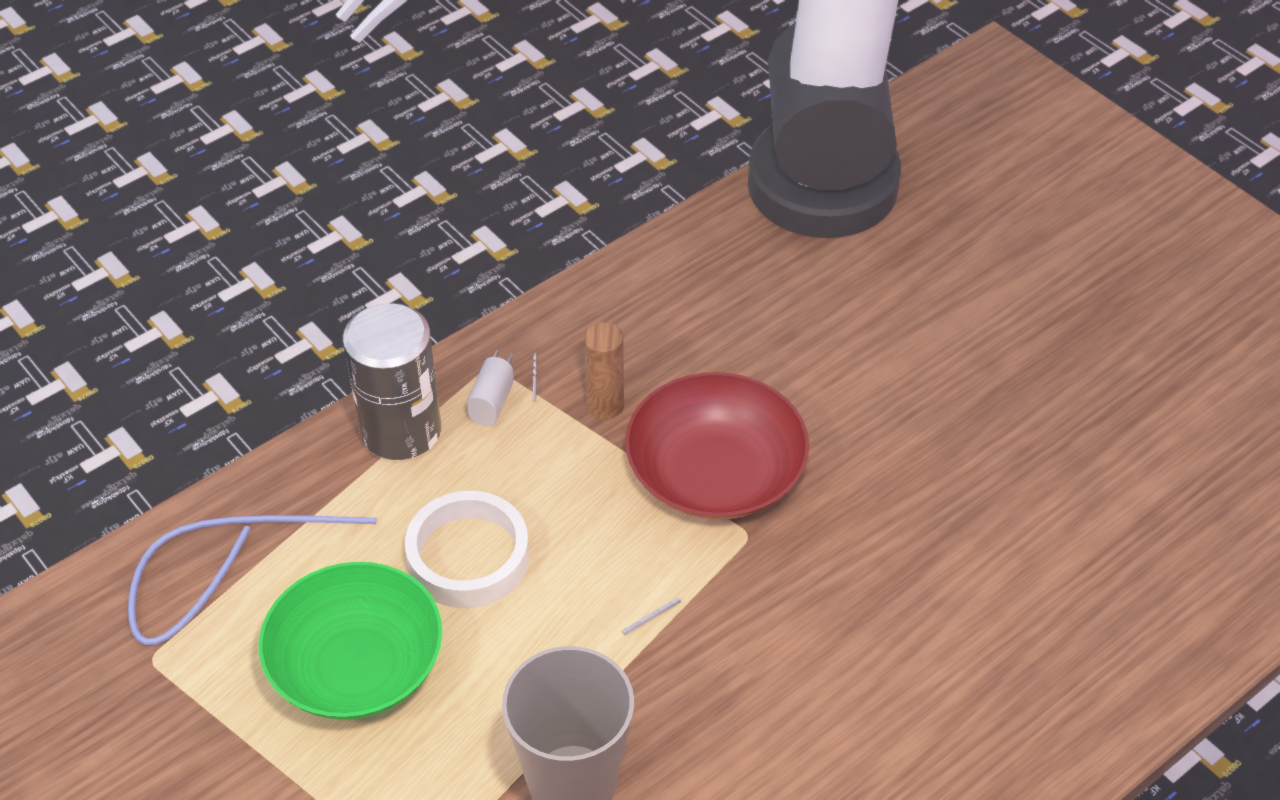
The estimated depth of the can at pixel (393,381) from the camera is 4.8 feet.
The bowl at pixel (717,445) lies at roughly 5.0 feet from the camera.
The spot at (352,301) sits 8.9 feet from the camera.
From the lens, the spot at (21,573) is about 7.9 feet away.
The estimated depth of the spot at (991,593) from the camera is 4.8 feet.
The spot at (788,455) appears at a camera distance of 5.0 feet.
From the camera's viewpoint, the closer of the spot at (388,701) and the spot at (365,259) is the spot at (388,701).
